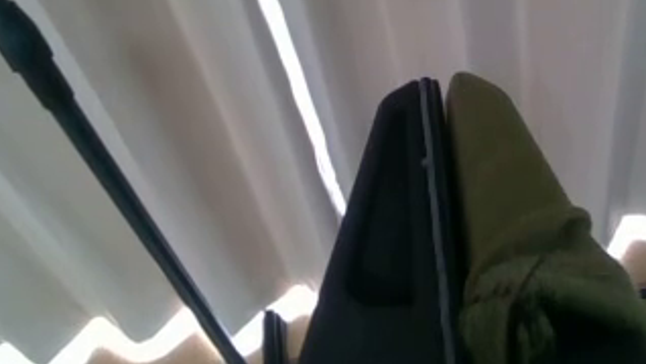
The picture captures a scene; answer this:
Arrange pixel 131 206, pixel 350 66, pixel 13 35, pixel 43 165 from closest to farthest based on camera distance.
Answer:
pixel 13 35 → pixel 131 206 → pixel 350 66 → pixel 43 165

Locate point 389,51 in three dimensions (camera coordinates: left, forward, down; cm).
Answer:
(-8.1, 80.0, -16.0)

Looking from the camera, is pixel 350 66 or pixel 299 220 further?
pixel 299 220

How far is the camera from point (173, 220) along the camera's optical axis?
962 mm

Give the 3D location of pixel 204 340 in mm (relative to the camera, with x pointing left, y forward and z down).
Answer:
(209, 1238, 281)

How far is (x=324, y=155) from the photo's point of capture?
2.899 feet

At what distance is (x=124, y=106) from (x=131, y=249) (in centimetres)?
34.8

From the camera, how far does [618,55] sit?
76.9cm

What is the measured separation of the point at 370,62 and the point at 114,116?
1.000 ft

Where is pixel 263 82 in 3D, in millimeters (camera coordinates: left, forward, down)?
(67, 759, -115)

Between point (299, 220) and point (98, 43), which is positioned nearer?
point (98, 43)

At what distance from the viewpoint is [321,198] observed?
946mm

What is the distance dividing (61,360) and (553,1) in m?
1.050

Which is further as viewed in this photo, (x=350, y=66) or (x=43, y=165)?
(x=43, y=165)

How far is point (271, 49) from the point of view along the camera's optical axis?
0.730 m

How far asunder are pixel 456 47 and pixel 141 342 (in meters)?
0.814

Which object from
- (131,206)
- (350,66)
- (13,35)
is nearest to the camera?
(13,35)

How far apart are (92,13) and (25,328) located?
0.707 metres

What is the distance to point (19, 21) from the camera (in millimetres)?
494

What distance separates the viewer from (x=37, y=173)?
0.895 m

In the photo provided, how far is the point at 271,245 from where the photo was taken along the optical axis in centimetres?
111.1

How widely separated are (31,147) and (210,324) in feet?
1.026

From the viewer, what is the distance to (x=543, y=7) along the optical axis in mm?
755
